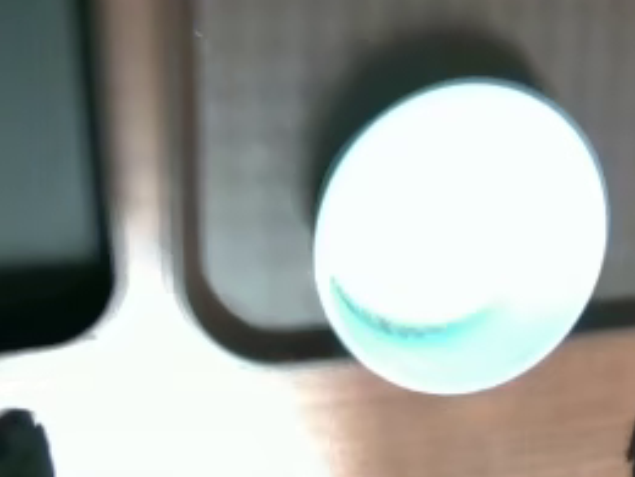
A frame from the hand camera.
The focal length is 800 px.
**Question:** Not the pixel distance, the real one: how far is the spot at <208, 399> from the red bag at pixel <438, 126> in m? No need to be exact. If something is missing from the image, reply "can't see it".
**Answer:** can't see it

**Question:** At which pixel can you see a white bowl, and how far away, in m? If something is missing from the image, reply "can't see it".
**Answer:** <460, 236>, 0.34 metres

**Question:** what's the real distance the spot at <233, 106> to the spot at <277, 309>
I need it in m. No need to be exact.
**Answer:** 0.09

